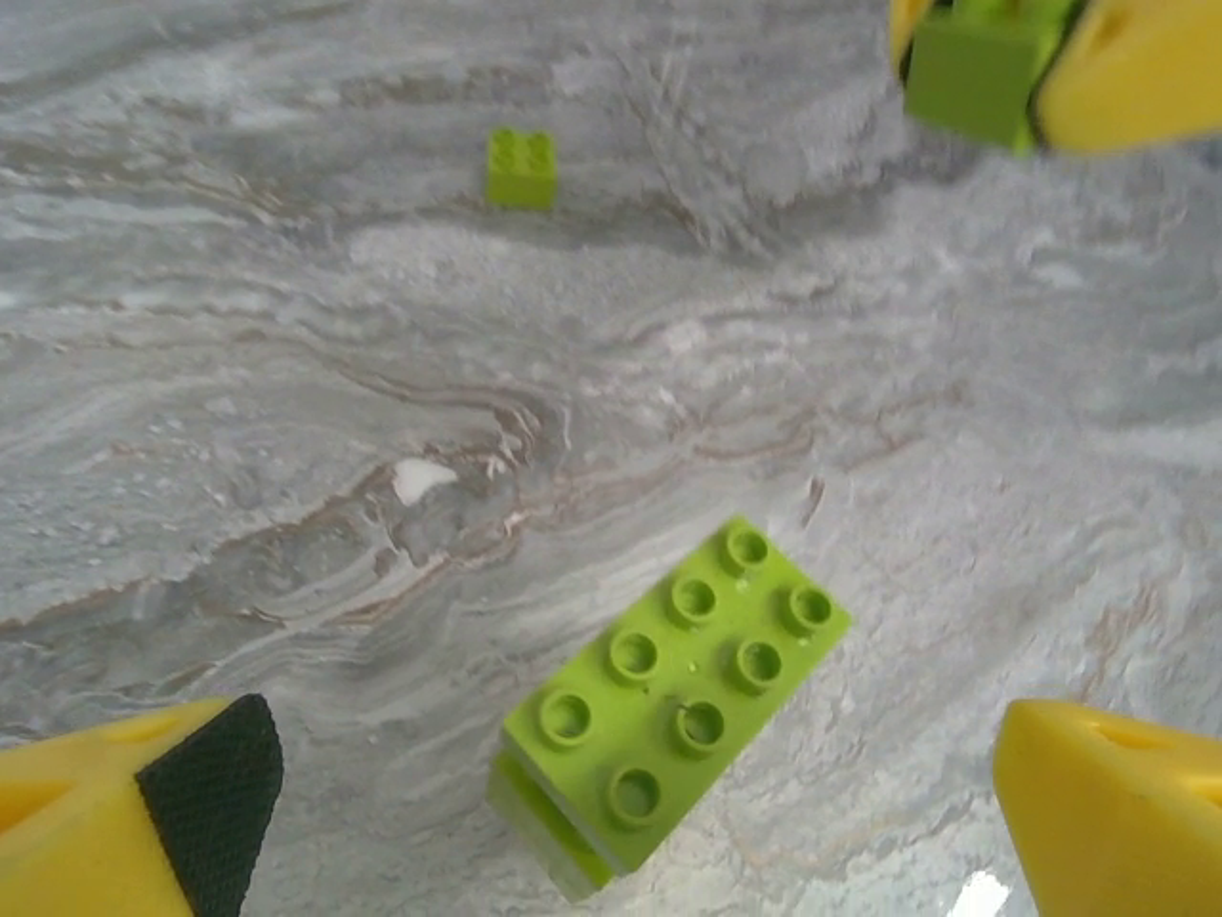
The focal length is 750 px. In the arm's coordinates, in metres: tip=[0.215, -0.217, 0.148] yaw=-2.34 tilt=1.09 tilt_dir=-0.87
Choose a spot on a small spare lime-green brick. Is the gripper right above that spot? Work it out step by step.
Small spare lime-green brick: at (524, 165)
Where the gripper would land: (594, 796)
Offset right in the picture ≈ -0.029 m
Offset up in the picture ≈ 0.287 m
Picture right, in the arm's axes = (cos(yaw), sin(yaw)) = (cos(-2.34), sin(-2.34)) = (-0.696, -0.718)
Picture up, in the arm's axes = (-sin(yaw), cos(yaw)) = (0.718, -0.696)
Move = offset right · picture right + offset up · picture up = -0.029 · (-0.696, -0.718) + 0.287 · (0.718, -0.696) = (0.226, -0.179) m
Goal = tip + move = (0.215, -0.217) + (0.226, -0.179) = (0.441, -0.396) m
Distance to move = √(0.226² + (-0.179)²) = 0.288 m
Lined up (within 0.02 m)? 0.288 ≥ 0.02, so no
